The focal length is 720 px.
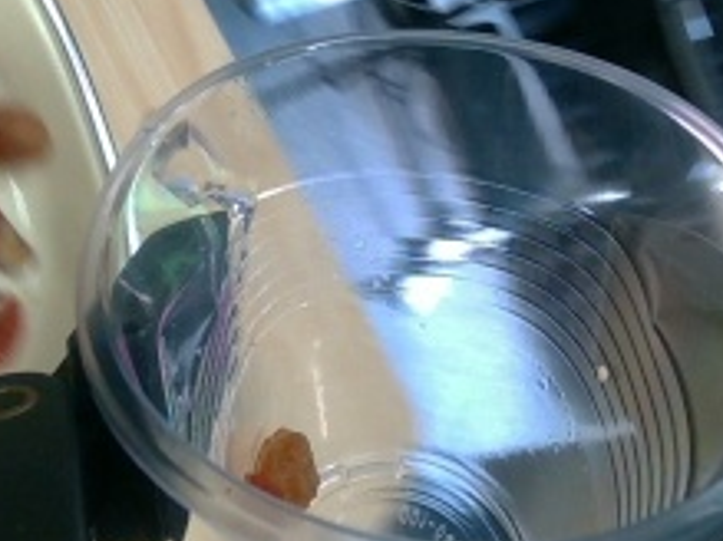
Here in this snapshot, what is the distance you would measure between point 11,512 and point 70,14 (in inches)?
13.14

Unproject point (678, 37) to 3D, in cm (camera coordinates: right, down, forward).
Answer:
(51.0, -37.6, 114.7)

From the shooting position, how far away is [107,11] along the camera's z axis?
356 mm

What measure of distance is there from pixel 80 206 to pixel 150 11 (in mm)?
250

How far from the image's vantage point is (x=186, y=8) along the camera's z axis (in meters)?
0.407

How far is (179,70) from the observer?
39.0cm

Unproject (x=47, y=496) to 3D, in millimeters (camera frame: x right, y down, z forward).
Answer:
(-25, 18, 57)

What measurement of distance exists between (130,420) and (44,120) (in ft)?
0.416

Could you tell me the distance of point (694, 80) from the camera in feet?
3.851

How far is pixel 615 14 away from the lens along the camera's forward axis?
3.896ft

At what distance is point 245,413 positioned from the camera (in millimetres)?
146

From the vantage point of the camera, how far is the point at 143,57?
36.9 cm

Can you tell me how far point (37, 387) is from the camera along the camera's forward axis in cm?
7.0
